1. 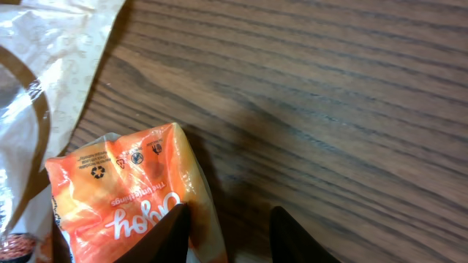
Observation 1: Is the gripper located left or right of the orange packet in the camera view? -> right
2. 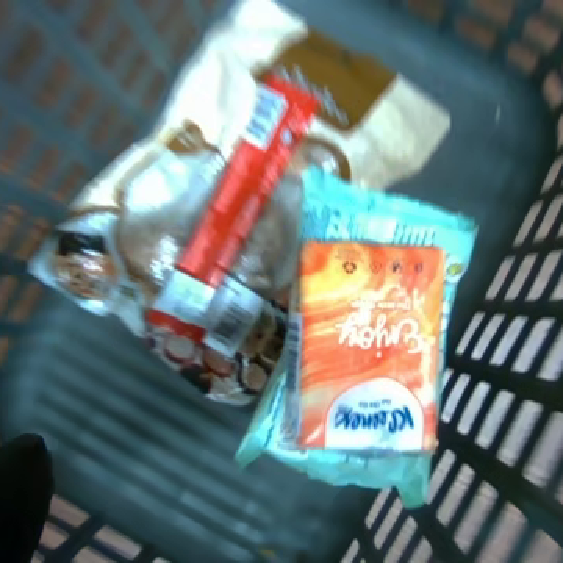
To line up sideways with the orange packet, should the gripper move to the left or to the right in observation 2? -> right
